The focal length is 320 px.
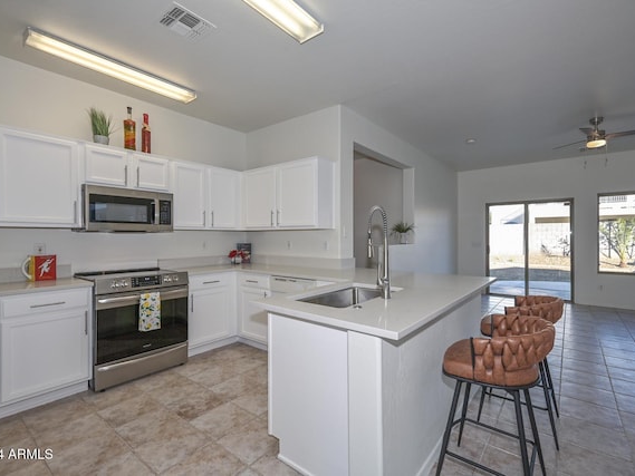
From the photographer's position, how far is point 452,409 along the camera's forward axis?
1613mm

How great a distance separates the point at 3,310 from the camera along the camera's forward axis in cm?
231

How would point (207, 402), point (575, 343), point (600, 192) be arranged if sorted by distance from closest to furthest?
point (207, 402) → point (575, 343) → point (600, 192)

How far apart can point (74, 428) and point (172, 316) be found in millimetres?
1087

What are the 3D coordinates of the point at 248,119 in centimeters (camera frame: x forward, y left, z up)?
(417, 89, 154)

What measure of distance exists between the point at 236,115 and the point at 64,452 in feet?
11.6

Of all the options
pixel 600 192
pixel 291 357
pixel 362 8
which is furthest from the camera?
pixel 600 192

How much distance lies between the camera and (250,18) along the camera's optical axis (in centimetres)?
224

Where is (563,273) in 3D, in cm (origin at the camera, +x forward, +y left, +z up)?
(622, -498, -72)

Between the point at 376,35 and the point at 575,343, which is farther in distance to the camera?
the point at 575,343

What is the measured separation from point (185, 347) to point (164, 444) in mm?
1277

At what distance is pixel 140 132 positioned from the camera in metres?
3.60

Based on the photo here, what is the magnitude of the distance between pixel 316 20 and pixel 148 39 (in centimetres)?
132

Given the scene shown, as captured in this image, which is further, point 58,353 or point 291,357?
point 58,353

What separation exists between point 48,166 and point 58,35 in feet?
3.29

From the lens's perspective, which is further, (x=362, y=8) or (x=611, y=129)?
(x=611, y=129)

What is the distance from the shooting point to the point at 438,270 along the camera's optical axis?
6.32 meters

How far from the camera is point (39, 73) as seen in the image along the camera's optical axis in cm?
297

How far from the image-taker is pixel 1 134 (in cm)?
247

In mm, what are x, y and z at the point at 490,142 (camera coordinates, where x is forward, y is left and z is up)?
(5077, -2840, 1571)

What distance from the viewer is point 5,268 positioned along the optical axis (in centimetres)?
276

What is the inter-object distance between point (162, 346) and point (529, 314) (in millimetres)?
3148

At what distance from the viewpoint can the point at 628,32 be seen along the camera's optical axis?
7.52 feet
